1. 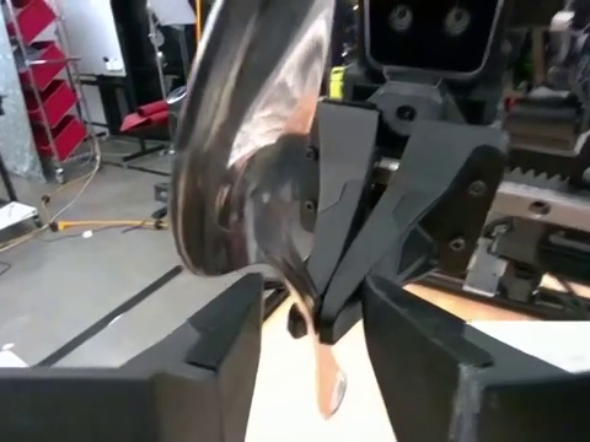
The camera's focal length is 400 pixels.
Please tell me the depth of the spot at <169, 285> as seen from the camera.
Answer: Approx. 2.39 m
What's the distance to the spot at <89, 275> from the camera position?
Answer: Approx. 2.52 m
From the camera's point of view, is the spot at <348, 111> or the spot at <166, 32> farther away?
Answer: The spot at <166, 32>
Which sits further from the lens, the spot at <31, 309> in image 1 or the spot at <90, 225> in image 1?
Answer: The spot at <90, 225> in image 1
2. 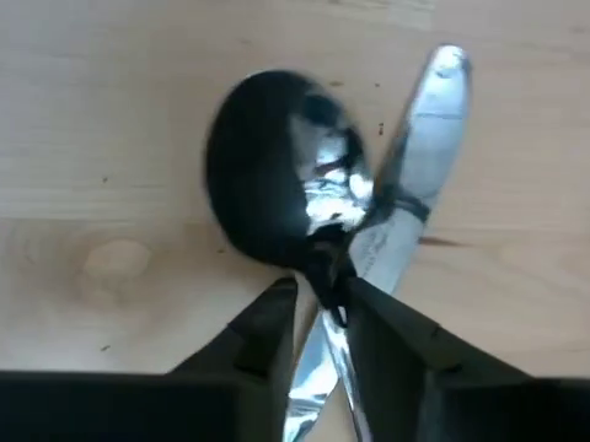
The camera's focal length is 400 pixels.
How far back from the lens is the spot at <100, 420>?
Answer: Approx. 0.03 m
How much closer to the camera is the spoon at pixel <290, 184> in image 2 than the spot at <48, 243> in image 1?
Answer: 2.82 m
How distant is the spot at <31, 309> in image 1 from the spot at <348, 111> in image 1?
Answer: Approx. 2.62 m
